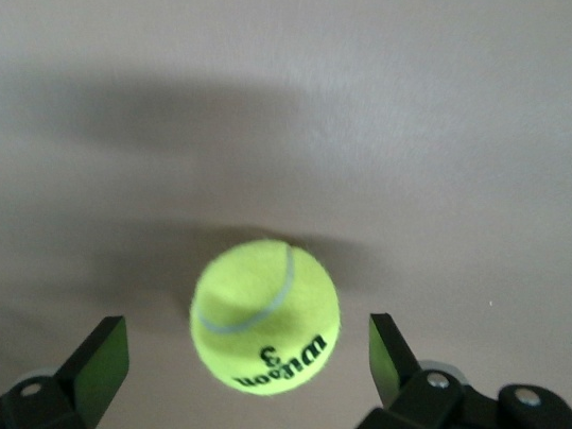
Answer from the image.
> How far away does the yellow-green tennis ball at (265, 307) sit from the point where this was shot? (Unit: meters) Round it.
0.17 meters
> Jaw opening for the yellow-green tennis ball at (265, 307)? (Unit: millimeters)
64 millimeters
